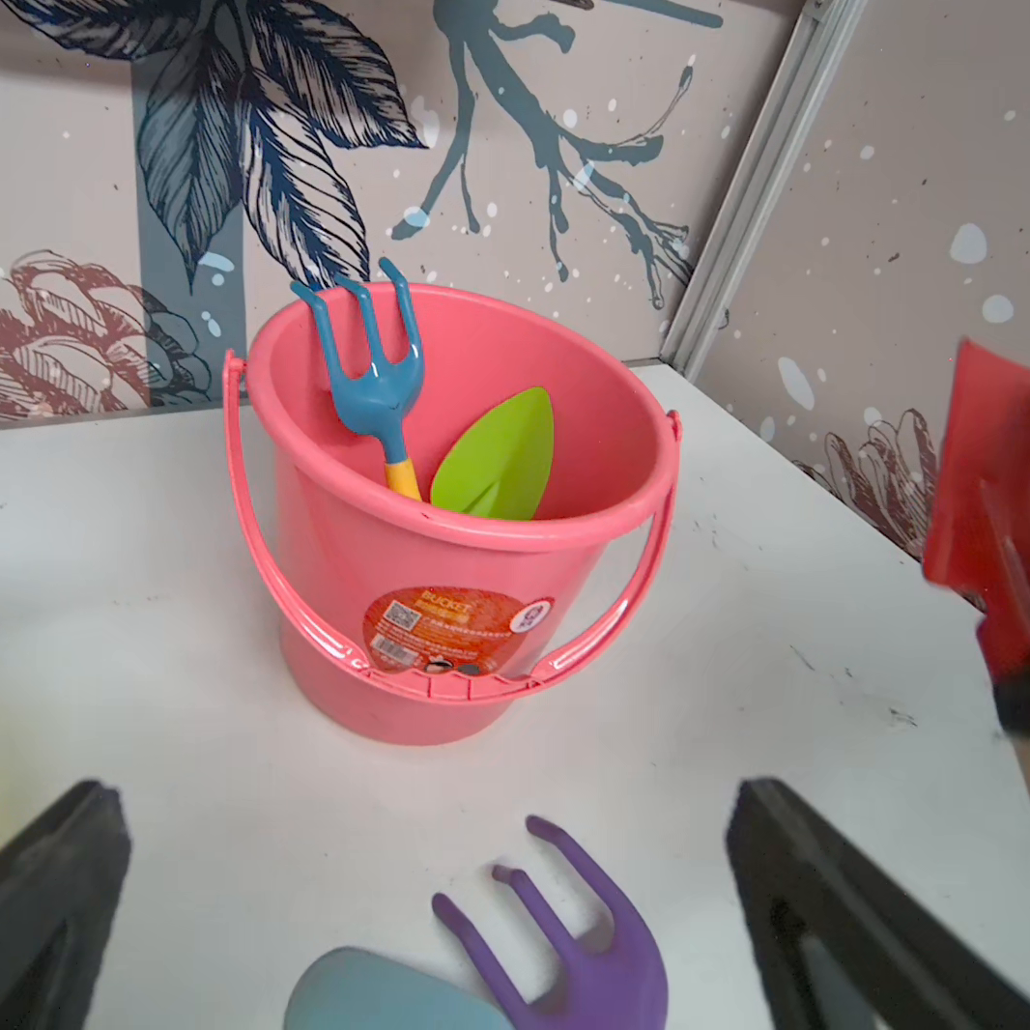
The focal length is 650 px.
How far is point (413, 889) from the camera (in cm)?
30.6
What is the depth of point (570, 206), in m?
0.72
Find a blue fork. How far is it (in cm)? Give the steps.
Location: (375, 399)
Endpoints: (334, 399), (423, 368)
Size in the image = sqrt((423 - 334)^2 + (399 - 368)^2) = 94 px
Physical size: about 5.4 cm
Distance from the camera = focal length * physical size / size in the image = 650 * 5.4 / 94 = 37.3 cm
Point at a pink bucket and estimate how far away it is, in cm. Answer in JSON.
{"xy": [387, 564], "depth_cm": 26.3}
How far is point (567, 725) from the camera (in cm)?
39.3
